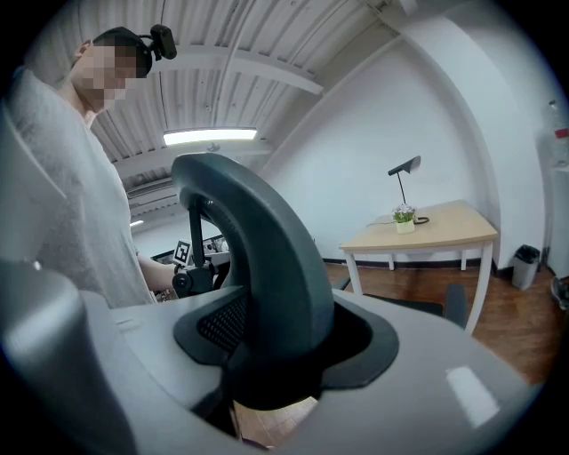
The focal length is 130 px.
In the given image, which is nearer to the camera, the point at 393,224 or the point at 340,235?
the point at 393,224

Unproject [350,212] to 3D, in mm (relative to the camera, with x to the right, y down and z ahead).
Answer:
(964, -157, 1870)

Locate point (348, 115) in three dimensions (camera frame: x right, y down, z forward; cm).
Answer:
(83.0, -143.2, 140.7)

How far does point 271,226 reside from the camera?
0.065 meters

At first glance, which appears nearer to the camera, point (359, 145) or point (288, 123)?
point (359, 145)

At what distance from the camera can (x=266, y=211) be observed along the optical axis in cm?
6.5

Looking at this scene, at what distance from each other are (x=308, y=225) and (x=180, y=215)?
425.6 cm

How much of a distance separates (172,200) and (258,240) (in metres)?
4.864

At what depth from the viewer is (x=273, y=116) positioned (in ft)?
6.919

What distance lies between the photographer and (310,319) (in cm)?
6.0

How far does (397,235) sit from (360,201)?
105.3 centimetres

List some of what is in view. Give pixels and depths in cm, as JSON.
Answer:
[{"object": "backrest", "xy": [267, 267], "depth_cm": 7.1}]

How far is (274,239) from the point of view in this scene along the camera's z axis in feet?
0.216

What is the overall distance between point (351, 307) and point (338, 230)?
7.357 feet

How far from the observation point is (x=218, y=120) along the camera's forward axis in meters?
1.730

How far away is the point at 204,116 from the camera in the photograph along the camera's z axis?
1542 millimetres

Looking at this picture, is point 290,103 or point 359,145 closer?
point 359,145

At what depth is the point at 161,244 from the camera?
3505 millimetres
